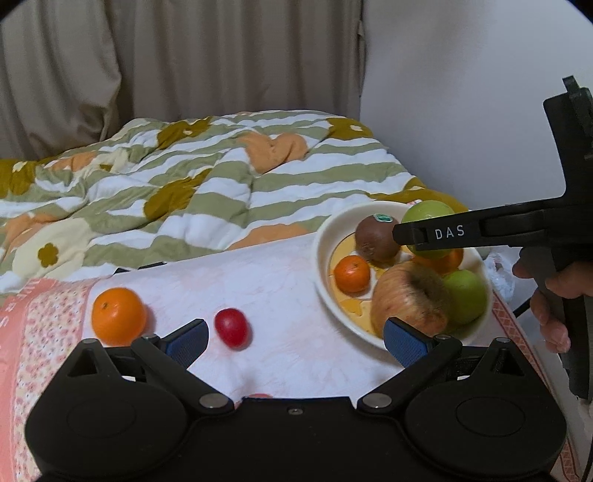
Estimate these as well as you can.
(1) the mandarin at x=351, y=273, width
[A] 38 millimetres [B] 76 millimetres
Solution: A
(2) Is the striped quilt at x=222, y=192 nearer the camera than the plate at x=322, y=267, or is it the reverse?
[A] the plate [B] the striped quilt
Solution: A
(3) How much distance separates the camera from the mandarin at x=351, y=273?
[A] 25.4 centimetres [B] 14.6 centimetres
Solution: A
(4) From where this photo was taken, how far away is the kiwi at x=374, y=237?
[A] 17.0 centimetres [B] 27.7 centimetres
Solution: B
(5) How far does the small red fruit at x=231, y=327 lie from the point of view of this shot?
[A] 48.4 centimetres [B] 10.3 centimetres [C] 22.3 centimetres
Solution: C
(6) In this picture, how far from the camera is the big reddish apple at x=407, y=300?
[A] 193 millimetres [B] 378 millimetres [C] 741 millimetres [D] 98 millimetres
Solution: A
